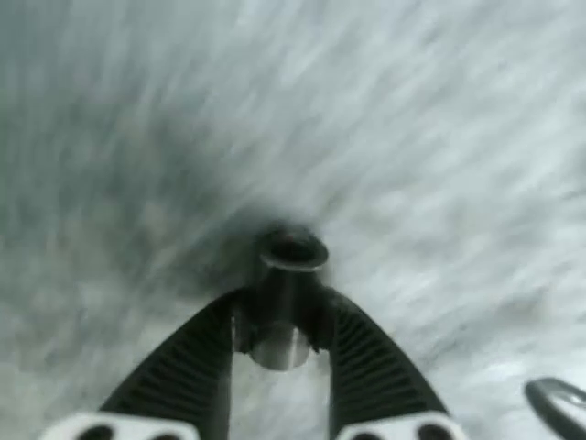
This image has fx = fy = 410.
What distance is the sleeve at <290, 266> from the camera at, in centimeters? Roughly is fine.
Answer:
10 cm
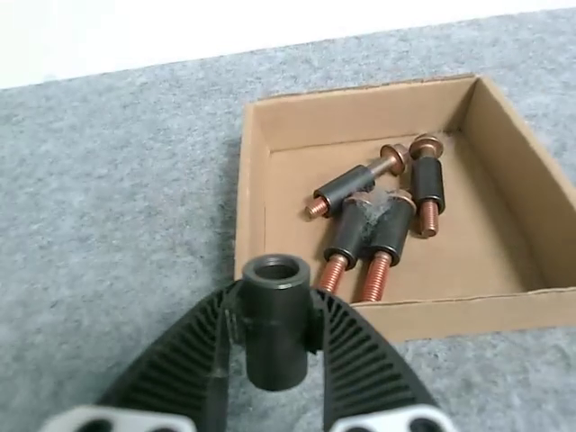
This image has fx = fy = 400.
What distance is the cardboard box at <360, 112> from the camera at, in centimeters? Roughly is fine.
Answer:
27 cm
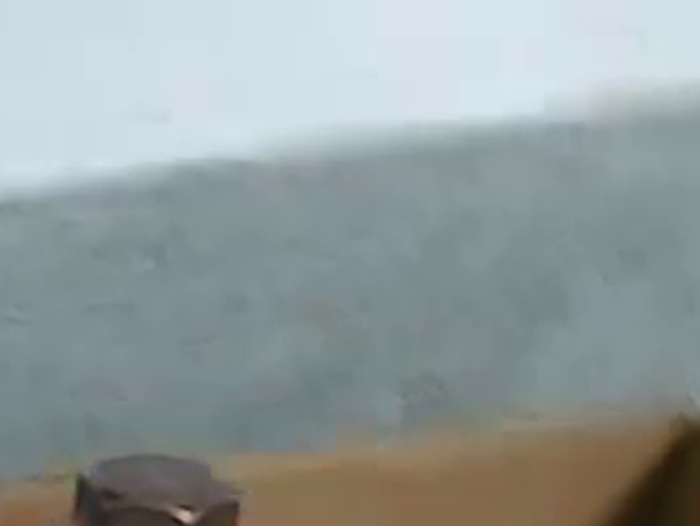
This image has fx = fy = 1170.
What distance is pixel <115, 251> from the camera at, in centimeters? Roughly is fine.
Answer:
36 cm
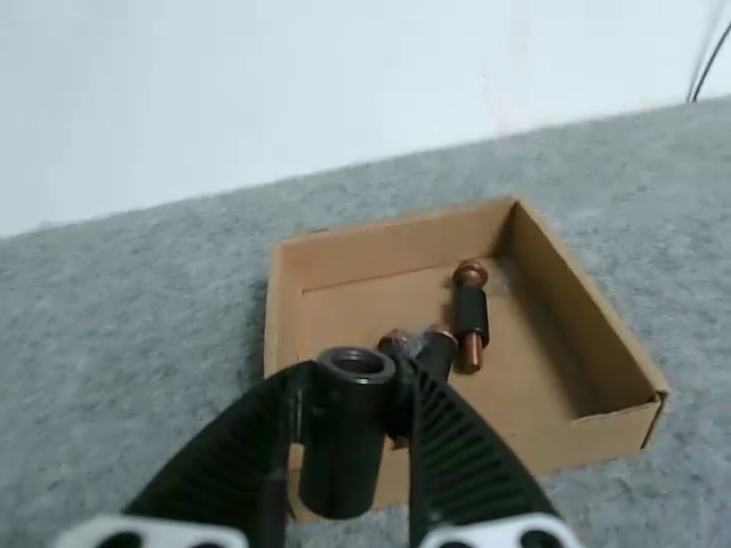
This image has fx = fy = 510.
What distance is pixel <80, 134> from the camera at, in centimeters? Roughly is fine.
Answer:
40 cm
